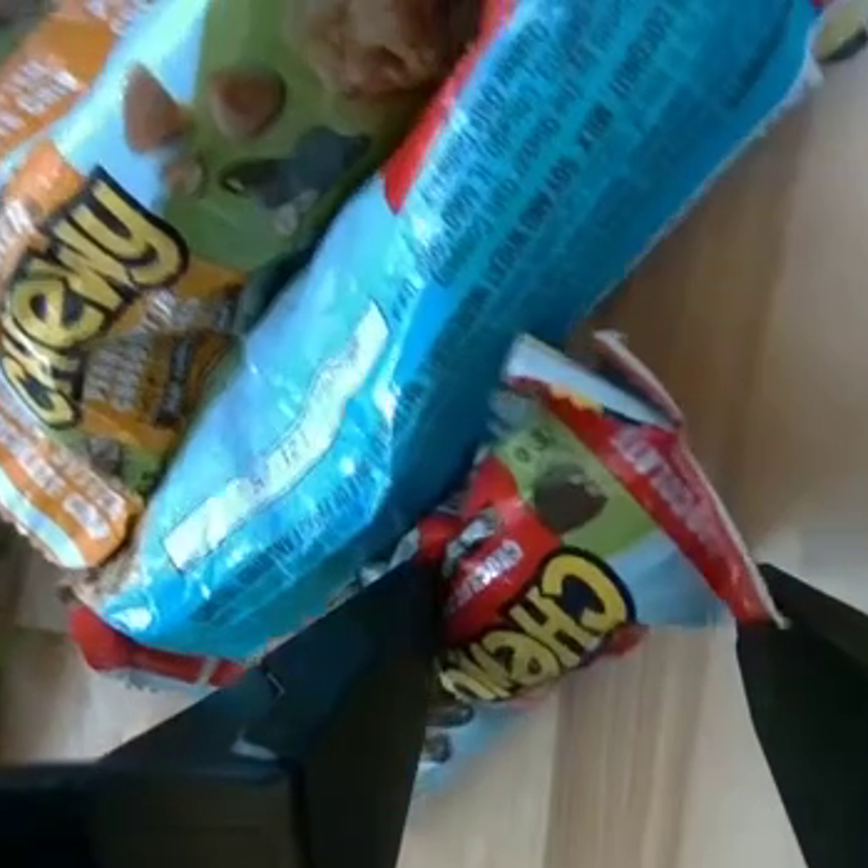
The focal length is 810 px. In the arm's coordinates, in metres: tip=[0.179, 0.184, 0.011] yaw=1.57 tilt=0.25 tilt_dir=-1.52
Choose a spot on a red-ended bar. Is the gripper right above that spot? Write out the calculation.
Red-ended bar: pixel (555, 560)
Where the gripper would land: (586, 595)
Gap right in the image ≈ -0.001 m
Gap up in the image ≈ 0.014 m
Image right, in the arm's axes = (cos(yaw), sin(yaw)) = (cos(1.57), sin(1.57)) = (0.001, 1.000)
Image up, in the arm's axes = (-sin(yaw), cos(yaw)) = (-1.000, 0.001)
Move = gap right × image right + gap up × image up = -0.001 × (0.001, 1.000) + 0.014 × (-1.000, 0.001) = (-0.014, -0.001) m
New position = tip + move = (0.179, 0.184) + (-0.014, -0.001) = (0.165, 0.183) m
Length of the move = √((-0.014)² + (-0.001)²) = 0.014 m
Lined up (within 0.02 m)? 0.014 < 0.02, so yes
